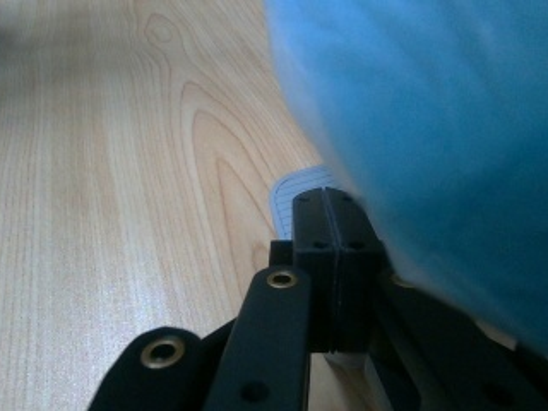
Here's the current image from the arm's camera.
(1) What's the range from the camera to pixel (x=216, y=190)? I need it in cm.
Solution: 15.8 cm
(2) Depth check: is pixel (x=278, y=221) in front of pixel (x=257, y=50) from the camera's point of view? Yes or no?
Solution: Yes
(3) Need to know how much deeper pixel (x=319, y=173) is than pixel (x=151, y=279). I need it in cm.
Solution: 2.6 cm
